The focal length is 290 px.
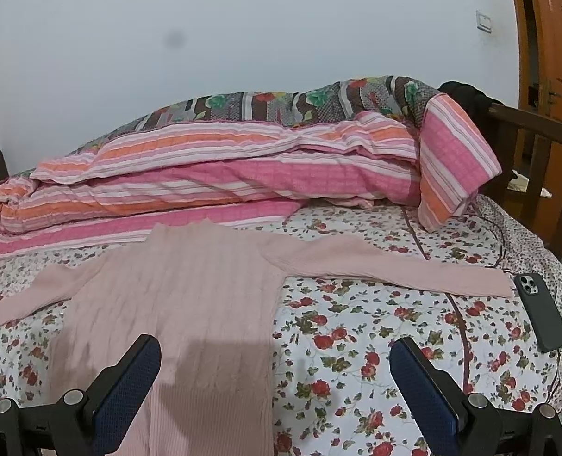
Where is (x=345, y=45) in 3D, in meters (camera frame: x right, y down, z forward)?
(0.204, -0.594, 0.766)

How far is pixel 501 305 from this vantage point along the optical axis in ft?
1.076

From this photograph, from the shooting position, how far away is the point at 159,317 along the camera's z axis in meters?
0.367

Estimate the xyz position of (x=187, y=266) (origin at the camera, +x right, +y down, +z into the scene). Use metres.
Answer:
(-0.166, 0.066, 0.485)

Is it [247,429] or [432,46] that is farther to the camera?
[432,46]

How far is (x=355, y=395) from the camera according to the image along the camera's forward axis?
0.259 m

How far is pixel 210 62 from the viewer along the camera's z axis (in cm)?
76.6

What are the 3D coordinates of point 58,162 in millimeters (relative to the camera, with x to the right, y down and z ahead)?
(-675, -225, 664)

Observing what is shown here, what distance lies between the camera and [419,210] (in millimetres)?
607

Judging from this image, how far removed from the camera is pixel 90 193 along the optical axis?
0.632 meters

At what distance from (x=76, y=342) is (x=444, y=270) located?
0.595 metres

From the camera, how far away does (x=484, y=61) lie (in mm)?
826

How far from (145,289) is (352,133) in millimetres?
551

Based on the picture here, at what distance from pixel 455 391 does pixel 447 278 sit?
1.307 feet

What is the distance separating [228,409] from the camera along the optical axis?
0.833 ft

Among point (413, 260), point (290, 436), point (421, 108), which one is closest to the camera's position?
point (290, 436)

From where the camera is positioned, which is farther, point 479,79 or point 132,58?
point 479,79

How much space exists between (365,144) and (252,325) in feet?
1.590

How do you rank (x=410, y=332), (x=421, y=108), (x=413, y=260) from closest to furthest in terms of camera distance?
(x=410, y=332) < (x=413, y=260) < (x=421, y=108)

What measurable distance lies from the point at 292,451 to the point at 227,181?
547mm

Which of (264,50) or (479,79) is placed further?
(479,79)

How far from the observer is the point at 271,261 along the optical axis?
47.6 cm

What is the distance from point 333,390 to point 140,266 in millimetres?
415
